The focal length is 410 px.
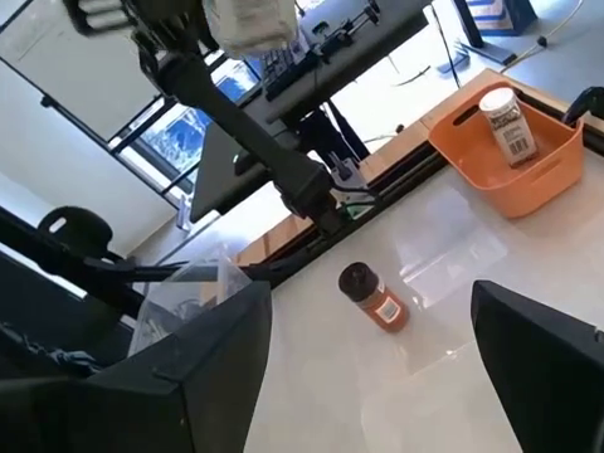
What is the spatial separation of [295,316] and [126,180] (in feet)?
10.185

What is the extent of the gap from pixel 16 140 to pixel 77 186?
492 millimetres

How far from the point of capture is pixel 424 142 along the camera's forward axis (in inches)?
28.77

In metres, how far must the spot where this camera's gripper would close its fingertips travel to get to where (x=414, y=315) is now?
0.451

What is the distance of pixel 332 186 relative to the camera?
68.9cm

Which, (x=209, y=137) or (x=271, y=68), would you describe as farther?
(x=209, y=137)

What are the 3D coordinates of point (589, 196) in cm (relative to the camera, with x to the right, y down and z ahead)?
(35.2, -3.6, 46.8)

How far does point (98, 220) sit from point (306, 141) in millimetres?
1405

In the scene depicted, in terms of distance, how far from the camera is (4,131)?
3.078m

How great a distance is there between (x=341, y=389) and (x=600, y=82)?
1884 mm

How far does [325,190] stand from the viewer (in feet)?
2.172

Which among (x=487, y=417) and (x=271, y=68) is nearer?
(x=487, y=417)

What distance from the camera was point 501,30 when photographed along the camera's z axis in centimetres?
233.4

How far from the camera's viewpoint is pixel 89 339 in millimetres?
1913

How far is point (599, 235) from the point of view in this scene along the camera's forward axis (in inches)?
16.96

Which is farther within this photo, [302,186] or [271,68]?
[271,68]

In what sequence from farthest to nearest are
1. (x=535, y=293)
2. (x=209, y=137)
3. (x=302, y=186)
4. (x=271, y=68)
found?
(x=209, y=137)
(x=271, y=68)
(x=302, y=186)
(x=535, y=293)

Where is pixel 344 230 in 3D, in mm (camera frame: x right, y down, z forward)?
(77, 8, 729)

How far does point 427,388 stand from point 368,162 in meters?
0.491

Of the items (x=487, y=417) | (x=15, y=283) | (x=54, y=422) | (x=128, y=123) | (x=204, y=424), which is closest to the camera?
(x=54, y=422)

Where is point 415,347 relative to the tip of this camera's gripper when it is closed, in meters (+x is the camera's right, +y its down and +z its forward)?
(0.122, 0.133, 0.389)

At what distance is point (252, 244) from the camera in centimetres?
92.4

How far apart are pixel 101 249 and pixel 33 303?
0.396 m

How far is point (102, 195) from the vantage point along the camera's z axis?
341.6 cm

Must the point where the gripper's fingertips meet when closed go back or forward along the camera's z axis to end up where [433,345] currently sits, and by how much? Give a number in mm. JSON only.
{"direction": "forward", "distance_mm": 375}

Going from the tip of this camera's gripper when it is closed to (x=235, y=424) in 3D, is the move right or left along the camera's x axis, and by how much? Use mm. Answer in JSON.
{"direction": "left", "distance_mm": 33}

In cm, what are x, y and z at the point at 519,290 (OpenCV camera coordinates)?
(25.4, 7.4, 45.5)
